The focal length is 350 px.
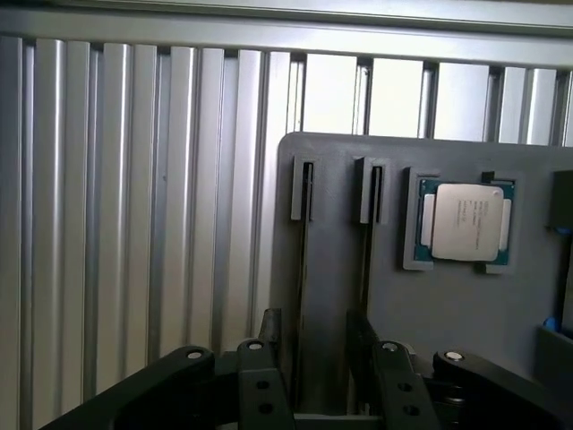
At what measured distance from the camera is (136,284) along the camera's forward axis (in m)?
0.217

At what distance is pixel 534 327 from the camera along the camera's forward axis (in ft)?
0.693

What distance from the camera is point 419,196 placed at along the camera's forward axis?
19.7 centimetres

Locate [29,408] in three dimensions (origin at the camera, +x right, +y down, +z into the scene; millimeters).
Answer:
(-163, 121, 222)

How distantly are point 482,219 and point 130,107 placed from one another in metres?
0.215

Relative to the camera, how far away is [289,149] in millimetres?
207

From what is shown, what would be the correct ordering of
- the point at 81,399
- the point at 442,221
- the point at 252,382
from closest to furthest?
1. the point at 252,382
2. the point at 442,221
3. the point at 81,399

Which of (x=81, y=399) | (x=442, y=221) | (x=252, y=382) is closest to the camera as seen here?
(x=252, y=382)

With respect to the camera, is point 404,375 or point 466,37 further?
point 466,37

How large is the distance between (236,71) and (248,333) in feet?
0.529

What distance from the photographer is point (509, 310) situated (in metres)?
0.211

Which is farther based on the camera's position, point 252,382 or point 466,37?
point 466,37

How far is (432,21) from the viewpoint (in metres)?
0.207

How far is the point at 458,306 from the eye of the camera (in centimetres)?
21.0

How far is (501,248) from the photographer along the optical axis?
197 mm

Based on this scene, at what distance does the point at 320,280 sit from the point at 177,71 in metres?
0.152

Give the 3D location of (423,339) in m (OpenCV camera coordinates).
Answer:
(0.083, 0.073, 0.212)

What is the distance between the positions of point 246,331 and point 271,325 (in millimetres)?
93

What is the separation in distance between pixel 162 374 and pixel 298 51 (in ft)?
0.620

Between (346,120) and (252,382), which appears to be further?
(346,120)

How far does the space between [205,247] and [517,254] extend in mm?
188

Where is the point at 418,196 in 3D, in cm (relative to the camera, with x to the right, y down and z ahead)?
(7.4, -1.3, 19.7)

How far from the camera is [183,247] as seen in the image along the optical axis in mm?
217
